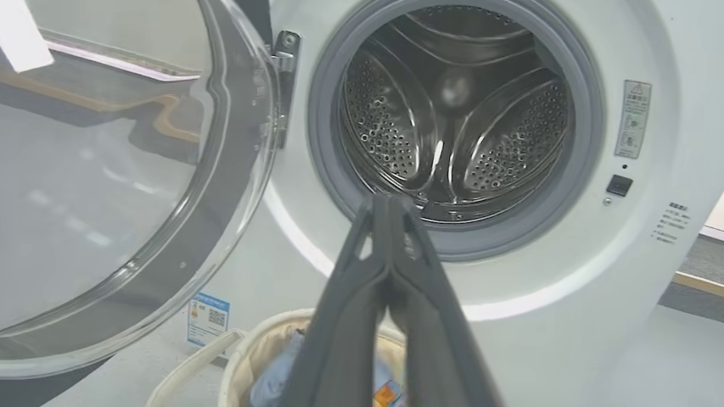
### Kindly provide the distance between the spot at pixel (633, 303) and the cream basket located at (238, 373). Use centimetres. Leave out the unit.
45.1

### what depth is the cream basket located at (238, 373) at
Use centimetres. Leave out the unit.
47.9

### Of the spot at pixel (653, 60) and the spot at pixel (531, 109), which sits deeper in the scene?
spot at pixel (531, 109)

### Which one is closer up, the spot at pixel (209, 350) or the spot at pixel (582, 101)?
spot at pixel (582, 101)

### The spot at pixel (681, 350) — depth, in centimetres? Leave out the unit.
98.3

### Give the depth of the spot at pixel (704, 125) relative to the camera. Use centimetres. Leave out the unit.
37.7

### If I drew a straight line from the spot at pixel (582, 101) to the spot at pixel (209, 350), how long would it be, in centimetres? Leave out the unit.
52.2

